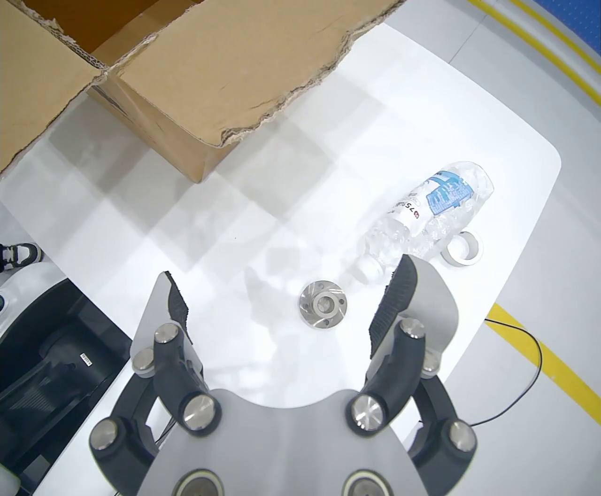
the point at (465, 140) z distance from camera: 320 mm
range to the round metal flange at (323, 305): 273 mm
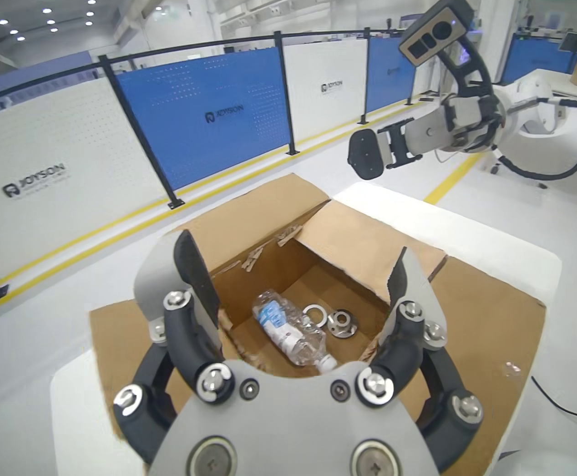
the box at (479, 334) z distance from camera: 219 mm
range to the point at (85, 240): 1743 mm
